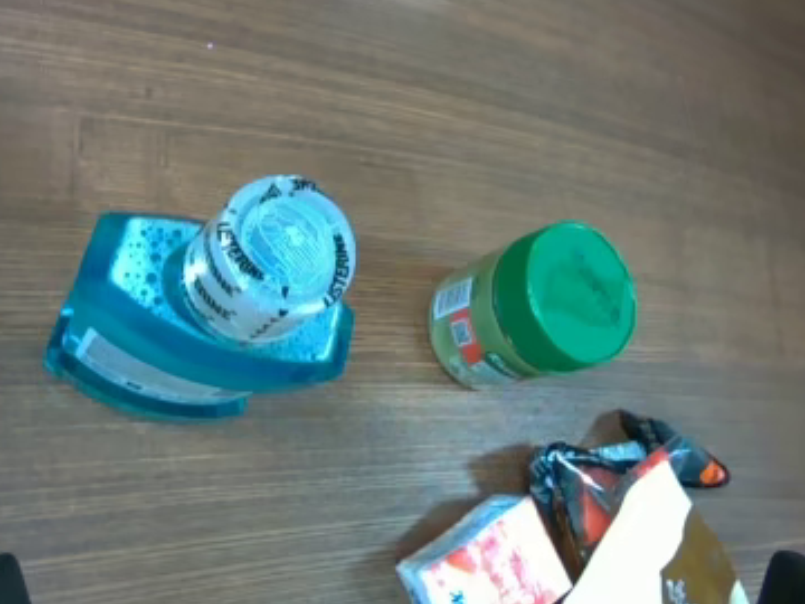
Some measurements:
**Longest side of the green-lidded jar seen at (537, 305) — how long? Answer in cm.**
Approx. 10.0 centimeters

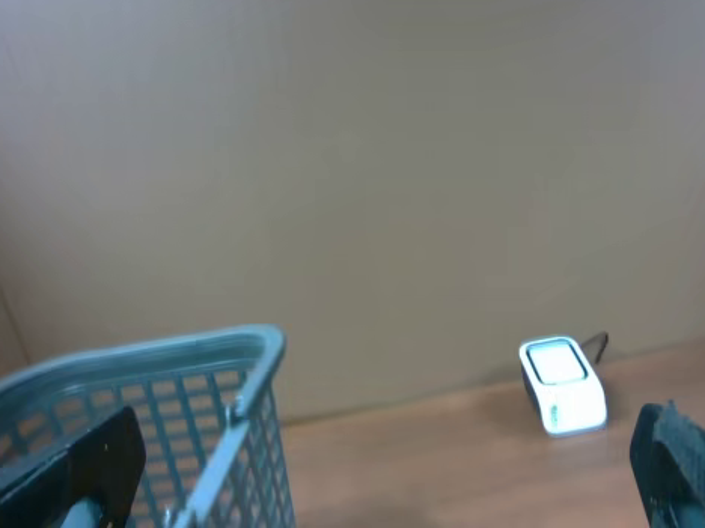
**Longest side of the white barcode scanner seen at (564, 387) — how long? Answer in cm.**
Approx. 13.9 centimeters

